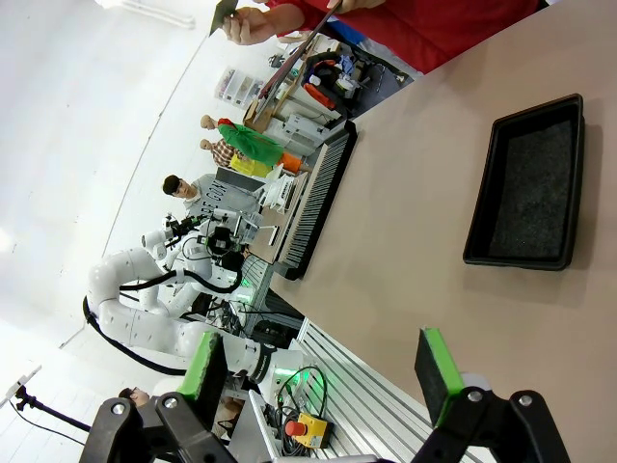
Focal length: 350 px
Prompt: Kindly provide the distance between the surface at (61, 175) and the surface at (515, 66).
Response: ~5802 millimeters

Prompt: The surface at (504, 40) is how far from the camera?
Response: ~445 millimeters

Prompt: Please give distance of the surface at (264, 177) from the surface at (444, 423).
Response: ~4910 millimeters

Prompt: Not the pixel distance, the real one: how far is the surface at (504, 40) from the surface at (296, 393)?
Response: ~1032 millimeters

Prompt: depth of the surface at (61, 175)
Response: ~4356 millimeters

Prompt: how much further is the surface at (264, 177) than the surface at (333, 376) from the cam
Response: ~3971 millimeters

Prompt: Which one's nearer, the surface at (296, 393) or the surface at (444, 423)?
Response: the surface at (444, 423)

